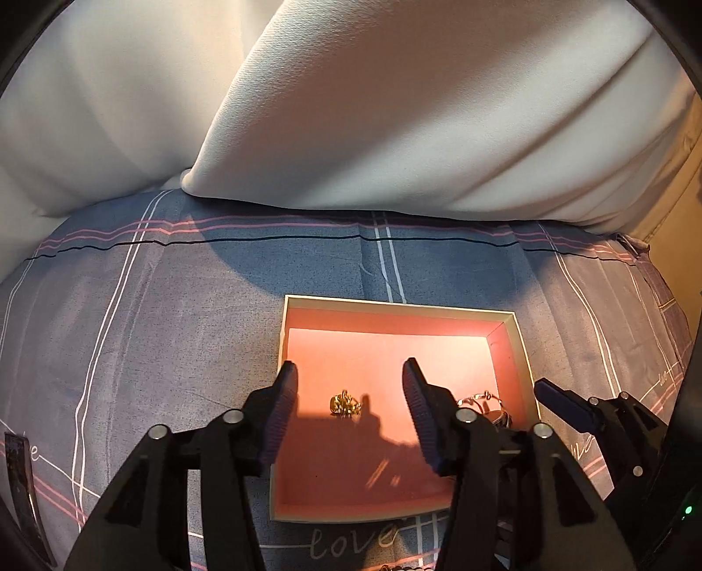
The picture puts the spot at pixel (334,401) at a depth of 19.4 centimetres.
As the crow flies, the small gold brooch near (345,404) to the spot at pixel (476,439) is 14.0 centimetres.
The real-world distance between the spot at pixel (410,111) and the spot at pixel (154,179) is approximately 35.5 centimetres.
Seen from the camera, the spot at pixel (154,179) lies at a depth of 28.1 centimetres.
The spot at pixel (356,231) and the spot at pixel (334,401) are 18.4 centimetres apart.
The small gold brooch near (345,404) lies at roughly 19.4 centimetres from the camera.
The spot at pixel (219,312) lies at roughly 22.1 centimetres from the camera.
The camera sees the spot at pixel (476,439) at a depth of 6.6 centimetres.
